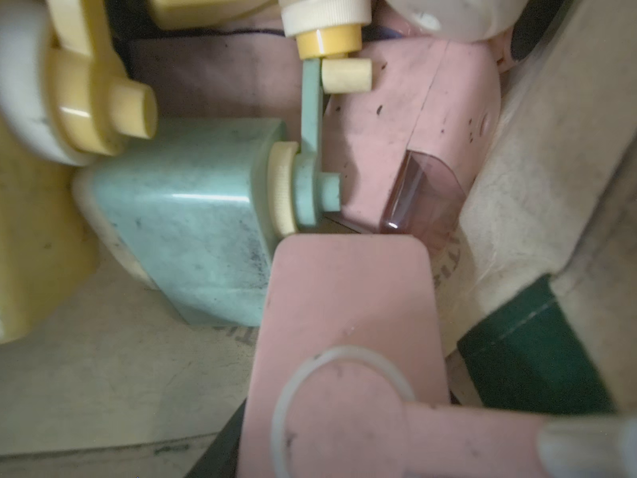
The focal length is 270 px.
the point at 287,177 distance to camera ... 8 centimeters
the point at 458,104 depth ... 9 centimeters
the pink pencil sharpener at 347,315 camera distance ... 8 centimeters
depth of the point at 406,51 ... 10 centimeters
